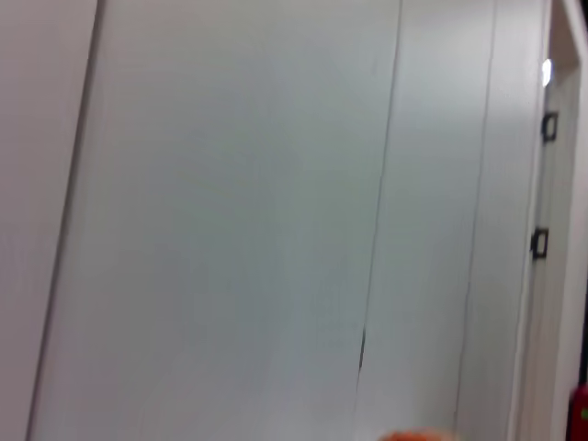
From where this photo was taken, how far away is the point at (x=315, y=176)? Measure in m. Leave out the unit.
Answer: 0.50
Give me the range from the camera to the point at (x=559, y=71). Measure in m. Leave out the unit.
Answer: 1.30
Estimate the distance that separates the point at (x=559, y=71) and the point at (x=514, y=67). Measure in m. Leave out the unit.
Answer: 0.38
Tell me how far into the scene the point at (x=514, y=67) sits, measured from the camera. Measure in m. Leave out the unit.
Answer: 1.00
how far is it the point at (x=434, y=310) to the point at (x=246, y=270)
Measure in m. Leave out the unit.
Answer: 0.44
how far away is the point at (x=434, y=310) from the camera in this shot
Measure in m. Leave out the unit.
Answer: 0.79
